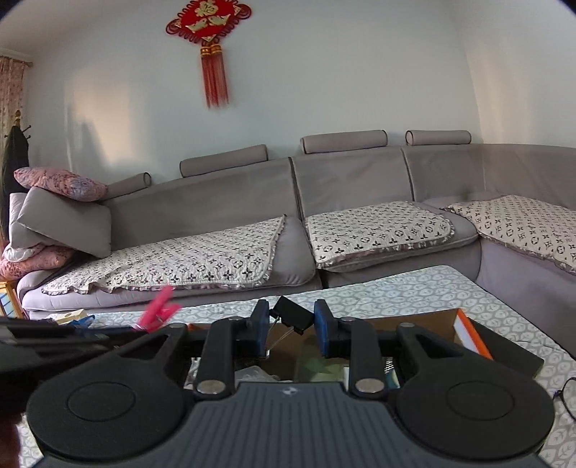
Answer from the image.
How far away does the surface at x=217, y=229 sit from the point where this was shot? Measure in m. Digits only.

1.39

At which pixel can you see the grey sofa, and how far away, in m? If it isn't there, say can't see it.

x=324, y=202, 1.40 metres

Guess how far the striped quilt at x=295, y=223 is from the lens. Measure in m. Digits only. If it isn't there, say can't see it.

can't see it

